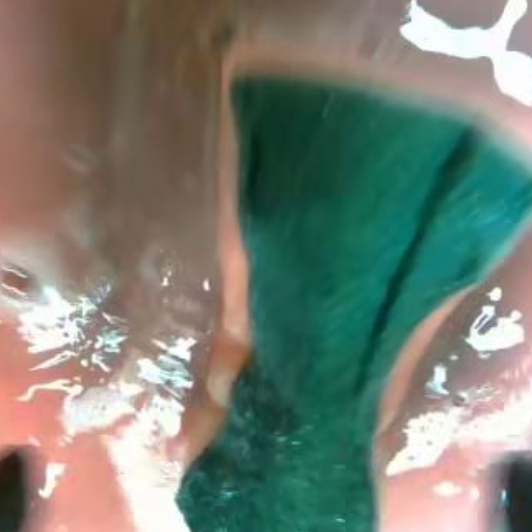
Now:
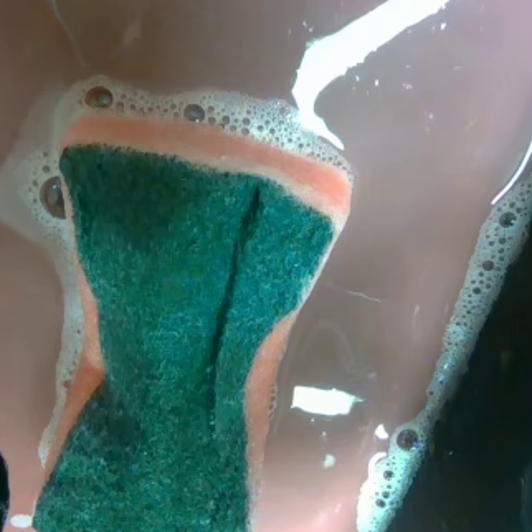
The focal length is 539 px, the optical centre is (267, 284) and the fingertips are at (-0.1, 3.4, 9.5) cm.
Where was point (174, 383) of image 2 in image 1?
[342, 362]
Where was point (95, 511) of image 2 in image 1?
[231, 500]
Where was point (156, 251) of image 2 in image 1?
[341, 200]
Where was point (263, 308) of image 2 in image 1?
[445, 277]
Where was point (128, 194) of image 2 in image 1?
[315, 126]
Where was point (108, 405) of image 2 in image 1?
[255, 383]
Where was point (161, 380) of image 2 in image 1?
[327, 358]
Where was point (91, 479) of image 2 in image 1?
[235, 462]
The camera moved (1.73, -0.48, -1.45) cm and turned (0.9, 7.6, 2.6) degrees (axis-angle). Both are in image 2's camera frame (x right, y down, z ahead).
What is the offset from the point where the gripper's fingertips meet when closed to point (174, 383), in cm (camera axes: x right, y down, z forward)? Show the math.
In image 1: (342, 362)
Lens distortion: small
Without the rotation = (342, 362) rotated by (-0.9, -7.6, -2.6) degrees = (274, 368)
Shift in x = 274 - 174 = 100 px
Pixels from centre = 274 - 267 = 7 px
Depth = (focal length * move right - pixels from centre * move ahead) / shift = (539 * 1.73 - 7 * (-1.45)) / 100 = (932.47 - (-10.15)) / 100 = 942.62 / 100 = 9.4 cm
Right of the camera = (x - centre x) * depth / focal length = (174 - 267) * 9.4 / 539 = -1.6 cm
Down from the camera = (y - centre y) * depth / focal length = (383 - 284) * 9.4 / 539 = 1.7 cm
Offset = (right, down, depth) - fingertips = (-1.6, 1.7, 9.4) - (-0.1, 3.4, 9.5) = (-1.5, -1.7, -0.1) cm
Between the fingers? maybe
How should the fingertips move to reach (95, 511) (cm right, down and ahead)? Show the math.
In image 1: (231, 500)
Lens distortion: small
Without the rotation = (231, 500) rotated by (-0.9, -7.6, -2.6) degrees = (168, 517)
Shift in x = 168 - 95 = 73 px
Pixels from centre = 168 - 267 = -99 px
Depth = (focal length * move right - pixels from centre * move ahead) / shift = (539 * 1.73 - (-99) * (-1.45)) / 73 = (932.47 - 143.55) / 73 = 788.92 / 73 = 10.8 cm
Right of the camera = (x - centre x) * depth / focal length = (95 - 267) * 10.8 / 539 = -3.4 cm
Down from the camera = (y - centre y) * depth / focal length = (511 - 284) * 10.8 / 539 = 4.5 cm
Offset = (right, down, depth) - fingertips = (-3.4, 4.5, 10.8) - (-0.1, 3.4, 9.5) = (-3.3, 1.1, 1.3) cm
Between the fingers? maybe
